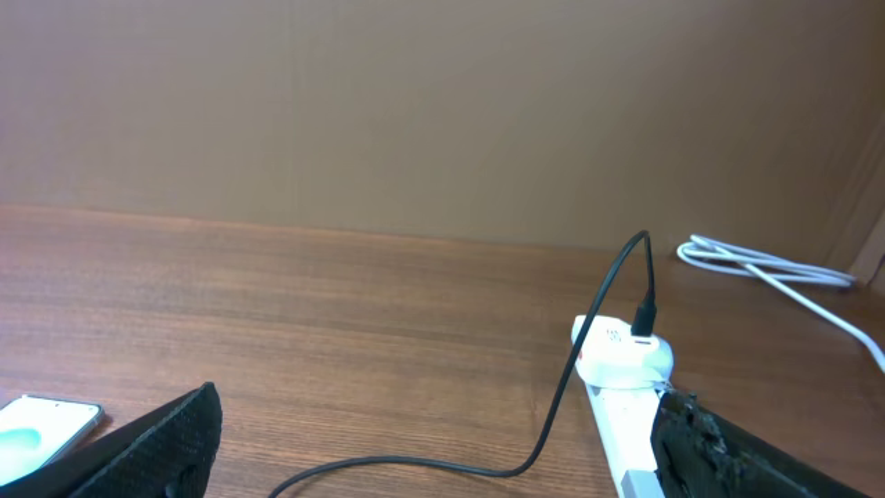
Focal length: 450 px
the phone at pixel (44, 423) camera depth: 30.2 cm
the phone at pixel (44, 423) left/right of gripper: left
